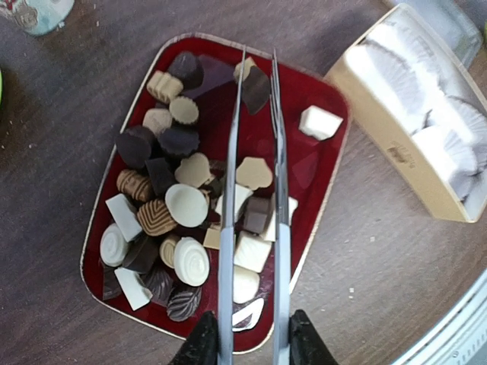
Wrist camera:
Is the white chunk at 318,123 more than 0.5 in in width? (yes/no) yes
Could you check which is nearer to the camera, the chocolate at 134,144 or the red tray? the chocolate
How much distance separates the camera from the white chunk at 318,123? 7.2 in
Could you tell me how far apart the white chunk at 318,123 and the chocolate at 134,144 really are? 5.4 in
